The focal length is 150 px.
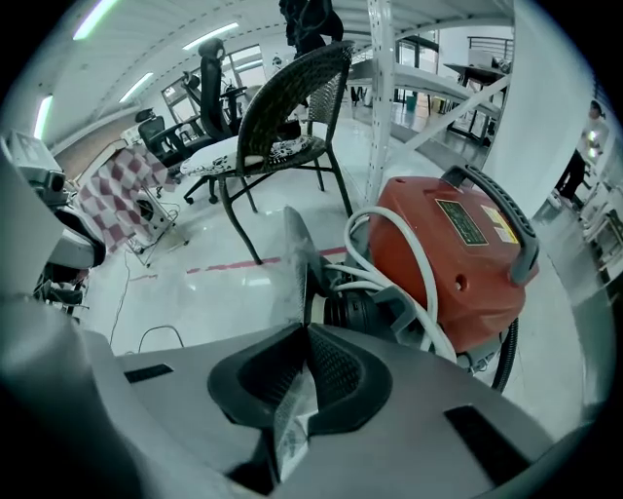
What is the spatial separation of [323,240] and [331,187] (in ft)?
1.347

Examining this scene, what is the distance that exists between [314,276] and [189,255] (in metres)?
0.895

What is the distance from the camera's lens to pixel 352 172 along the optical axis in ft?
2.061

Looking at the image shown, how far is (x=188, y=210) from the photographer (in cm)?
100.3

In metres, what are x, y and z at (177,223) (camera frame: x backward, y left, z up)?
(-0.923, 1.029, 0.215)

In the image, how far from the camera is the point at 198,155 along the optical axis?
0.367 meters

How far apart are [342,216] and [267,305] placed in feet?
1.714

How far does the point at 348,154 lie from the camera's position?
775 millimetres

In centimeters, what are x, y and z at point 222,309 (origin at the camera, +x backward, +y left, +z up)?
(-52.1, 34.7, -23.5)

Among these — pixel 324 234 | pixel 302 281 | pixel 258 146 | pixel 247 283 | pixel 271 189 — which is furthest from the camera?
pixel 271 189

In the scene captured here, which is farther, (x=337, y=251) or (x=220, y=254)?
(x=220, y=254)

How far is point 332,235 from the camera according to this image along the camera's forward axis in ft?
2.131

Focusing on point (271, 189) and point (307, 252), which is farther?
point (271, 189)

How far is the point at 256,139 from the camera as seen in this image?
241 millimetres

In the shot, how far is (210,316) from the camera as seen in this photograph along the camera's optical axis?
508 mm

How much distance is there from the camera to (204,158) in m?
0.319

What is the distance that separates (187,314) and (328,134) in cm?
87.8
